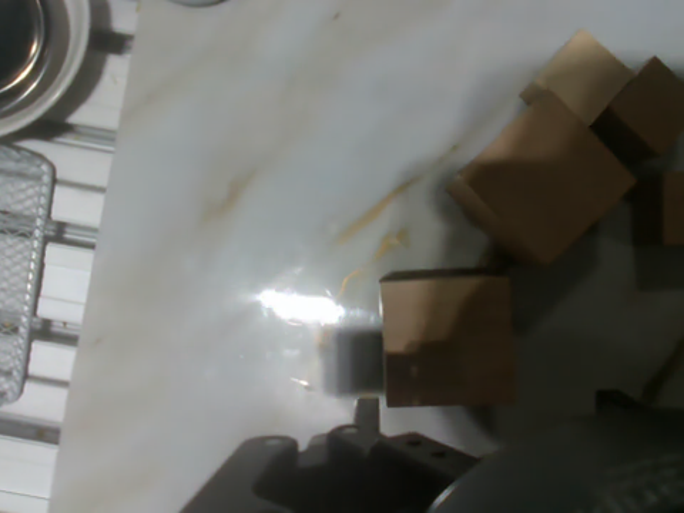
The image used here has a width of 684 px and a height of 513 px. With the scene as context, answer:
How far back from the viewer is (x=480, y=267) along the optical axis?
29.4 cm

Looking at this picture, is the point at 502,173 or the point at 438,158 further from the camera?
the point at 438,158

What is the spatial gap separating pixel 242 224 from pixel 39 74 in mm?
108

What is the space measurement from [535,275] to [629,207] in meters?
0.053

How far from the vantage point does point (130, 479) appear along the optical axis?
0.298 meters

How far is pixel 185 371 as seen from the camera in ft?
0.977

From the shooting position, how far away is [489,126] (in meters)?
0.294

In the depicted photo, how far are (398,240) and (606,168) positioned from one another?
0.095m

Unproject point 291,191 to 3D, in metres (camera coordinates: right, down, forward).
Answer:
(-0.023, -0.030, 0.297)

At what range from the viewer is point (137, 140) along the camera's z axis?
0.301 metres

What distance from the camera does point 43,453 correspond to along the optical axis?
0.987 ft

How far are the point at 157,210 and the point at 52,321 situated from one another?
70mm

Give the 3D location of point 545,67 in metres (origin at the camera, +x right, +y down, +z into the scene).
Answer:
(0.086, -0.080, 0.271)

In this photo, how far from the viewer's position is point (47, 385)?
0.301 meters

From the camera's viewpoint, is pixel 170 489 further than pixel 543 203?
Yes

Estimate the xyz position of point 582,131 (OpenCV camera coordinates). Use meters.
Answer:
(0.092, -0.048, 0.245)

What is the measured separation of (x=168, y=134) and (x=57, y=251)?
0.073m

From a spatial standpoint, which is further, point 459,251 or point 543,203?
point 459,251

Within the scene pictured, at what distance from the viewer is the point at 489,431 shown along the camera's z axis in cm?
29.1

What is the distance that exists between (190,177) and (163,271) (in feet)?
0.147

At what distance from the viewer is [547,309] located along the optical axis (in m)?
0.292
